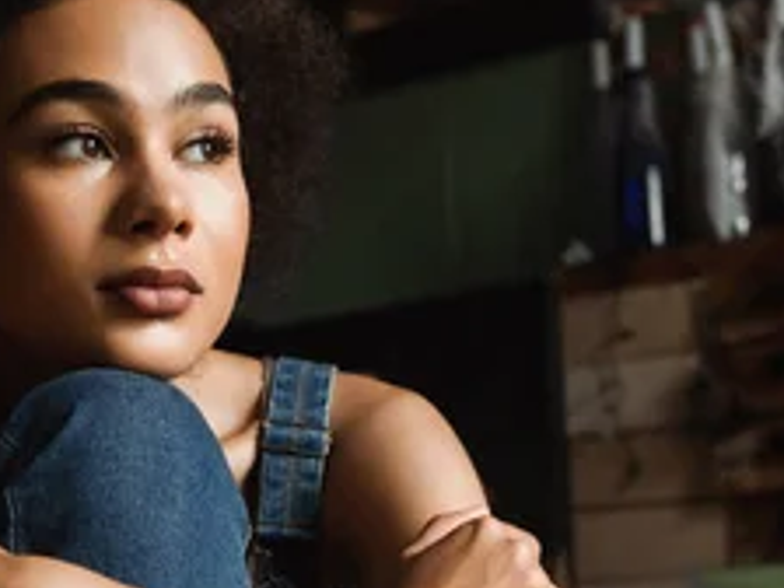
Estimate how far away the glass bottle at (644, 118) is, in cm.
267.2
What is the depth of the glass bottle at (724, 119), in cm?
259.4
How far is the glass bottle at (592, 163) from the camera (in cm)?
286.9
